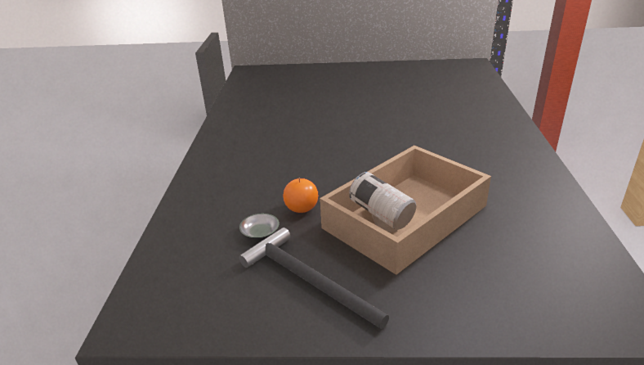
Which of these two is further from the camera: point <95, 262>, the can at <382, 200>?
point <95, 262>
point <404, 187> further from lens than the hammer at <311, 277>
yes
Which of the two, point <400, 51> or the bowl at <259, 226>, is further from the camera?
point <400, 51>
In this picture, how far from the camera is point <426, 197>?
around 110.8 centimetres
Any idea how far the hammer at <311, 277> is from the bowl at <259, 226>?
around 21.2 centimetres
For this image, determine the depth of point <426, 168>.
around 114.9 centimetres
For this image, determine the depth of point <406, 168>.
around 115.6 centimetres
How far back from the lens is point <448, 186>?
around 112.1 centimetres
